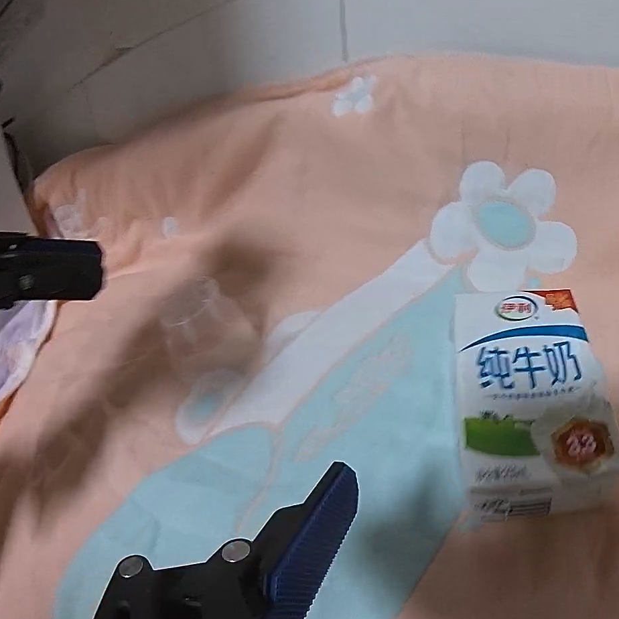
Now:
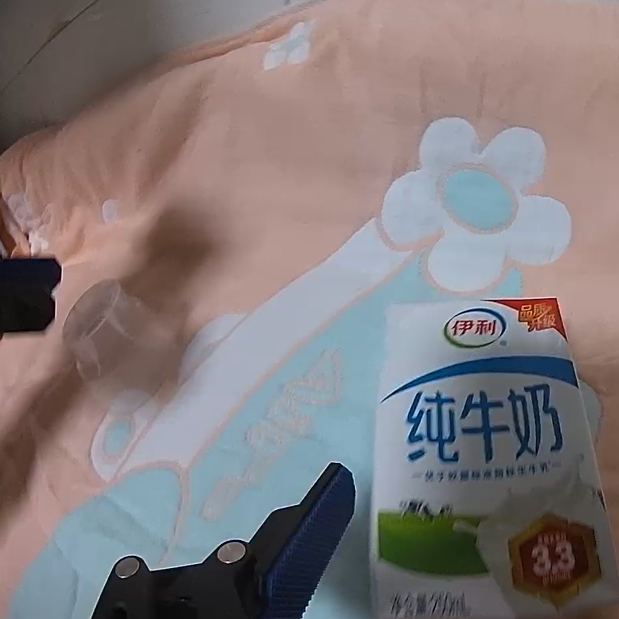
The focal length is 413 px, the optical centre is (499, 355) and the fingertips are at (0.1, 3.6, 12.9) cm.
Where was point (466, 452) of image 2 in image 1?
[518, 382]
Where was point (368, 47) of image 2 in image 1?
[420, 103]
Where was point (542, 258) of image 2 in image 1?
[556, 268]
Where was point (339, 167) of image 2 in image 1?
[396, 198]
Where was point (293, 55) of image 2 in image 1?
[358, 106]
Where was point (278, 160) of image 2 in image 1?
[344, 190]
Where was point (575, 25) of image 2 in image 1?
[576, 87]
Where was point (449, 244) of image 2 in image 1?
[483, 258]
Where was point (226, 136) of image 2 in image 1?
[297, 168]
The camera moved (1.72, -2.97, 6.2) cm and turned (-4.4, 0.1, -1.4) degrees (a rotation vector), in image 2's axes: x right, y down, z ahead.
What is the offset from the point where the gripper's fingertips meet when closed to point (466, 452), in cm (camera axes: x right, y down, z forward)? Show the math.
Same point in image 1: (518, 382)
Lens distortion: small
With the camera's turn undone = (518, 382) rotated by (4.4, -0.1, 1.4) degrees = (517, 351)
Parallax in y = 351 − 452 = -101 px
Pixels from centre = 351 − 355 = -4 px
Depth = (focal length × move down − pixels from centre × move ahead) / parallax = (413 × (-2.97) − (-4) × 6.2) / (-101) = (-1226.61 − (-24.8)) / (-101) = -1201.81 / (-101) = 11.9 cm
Right of the camera = (x − centre x) × depth / focal length = (466 − 499) × 11.9 / 413 = -1.0 cm
Down from the camera = (y − centre y) × depth / focal length = (452 − 355) × 11.9 / 413 = 2.8 cm
Offset = (right, down, depth) − fingertips = (-1.0, 2.8, 11.9) − (0.1, 3.6, 12.9) = (-1.1, -0.8, -1.0) cm
Between the fingers? yes
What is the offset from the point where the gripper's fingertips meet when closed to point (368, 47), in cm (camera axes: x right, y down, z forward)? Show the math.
Same point in image 1: (420, 103)
Lens distortion: too large to triangulate
Depth ≈ 15.7 cm
Right of the camera ≈ -6.6 cm
Down from the camera ≈ -15.5 cm
Offset = (right, down, depth) − fingertips = (-6.6, -15.5, 15.7) − (0.1, 3.6, 12.9) = (-6.7, -19.1, 2.8) cm
Between the fingers? no
